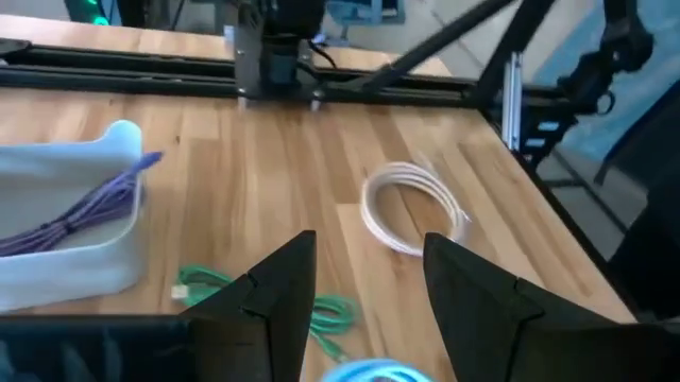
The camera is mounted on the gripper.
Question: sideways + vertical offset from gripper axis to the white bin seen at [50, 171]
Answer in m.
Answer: 0.286 meters left, 0.034 meters down

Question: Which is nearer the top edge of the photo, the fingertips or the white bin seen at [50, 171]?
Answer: the white bin seen at [50, 171]

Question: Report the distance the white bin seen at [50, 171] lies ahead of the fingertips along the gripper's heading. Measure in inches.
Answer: about 8.3 inches

